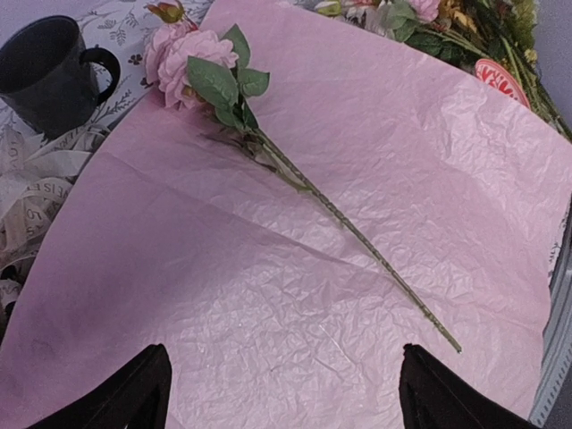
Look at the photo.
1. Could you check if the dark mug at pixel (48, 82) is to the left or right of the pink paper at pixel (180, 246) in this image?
left
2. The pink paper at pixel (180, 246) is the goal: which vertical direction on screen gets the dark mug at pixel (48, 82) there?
down
